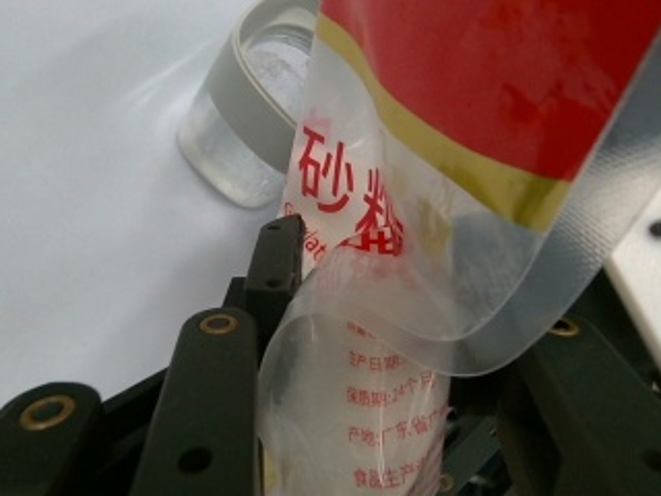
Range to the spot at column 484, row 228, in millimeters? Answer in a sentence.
Seen from the camera, the spot at column 484, row 228 lies at a depth of 87 mm.

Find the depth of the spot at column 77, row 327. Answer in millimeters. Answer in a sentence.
The distance from the camera to the spot at column 77, row 327 is 221 mm.

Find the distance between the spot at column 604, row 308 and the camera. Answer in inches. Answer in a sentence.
Along the camera's viewing axis, the spot at column 604, row 308 is 5.4 in out.

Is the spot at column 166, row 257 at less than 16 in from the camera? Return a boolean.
true

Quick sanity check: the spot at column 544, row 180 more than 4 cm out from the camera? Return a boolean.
true

